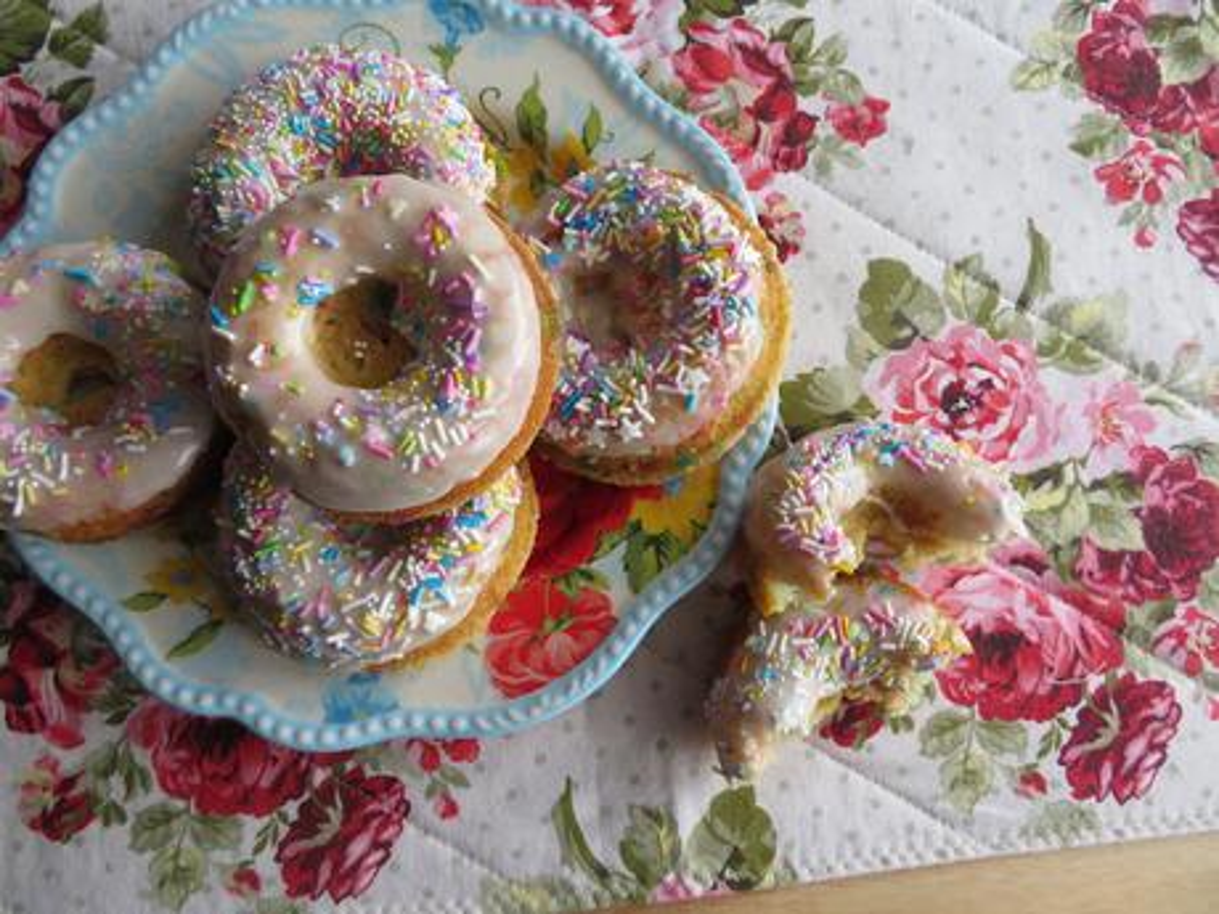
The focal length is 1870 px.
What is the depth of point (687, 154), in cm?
49.5
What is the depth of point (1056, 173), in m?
0.538
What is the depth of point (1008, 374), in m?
0.524
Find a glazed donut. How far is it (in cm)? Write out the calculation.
Pixel: (409, 361)
Edges: (242, 242), (523, 451)
Size in the image = √((523 - 242)² + (451 - 242)²) = 350 px
True size ≈ 8.0 cm
Depth = focal length · true size / size in the image = 1870 · 8.0 / 350 = 42.7 cm
